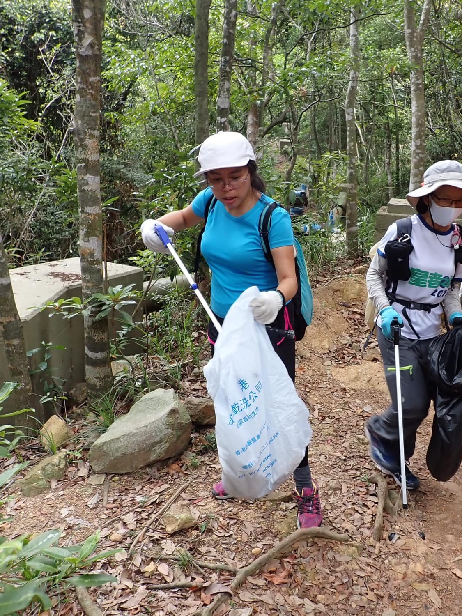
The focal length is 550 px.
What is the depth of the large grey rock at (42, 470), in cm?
354.9
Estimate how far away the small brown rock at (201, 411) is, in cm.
390.8
